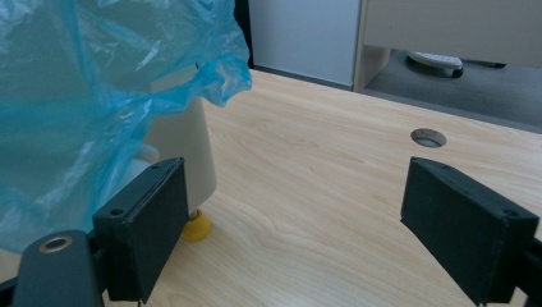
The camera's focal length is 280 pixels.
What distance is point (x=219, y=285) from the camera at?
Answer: 27.3 centimeters or so.
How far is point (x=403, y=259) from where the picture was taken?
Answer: 27.8 centimeters.
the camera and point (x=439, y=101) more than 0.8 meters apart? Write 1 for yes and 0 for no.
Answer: 1
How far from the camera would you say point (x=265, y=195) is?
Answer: Maybe 36.1 centimeters.
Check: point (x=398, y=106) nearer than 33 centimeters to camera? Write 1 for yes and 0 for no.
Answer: 0
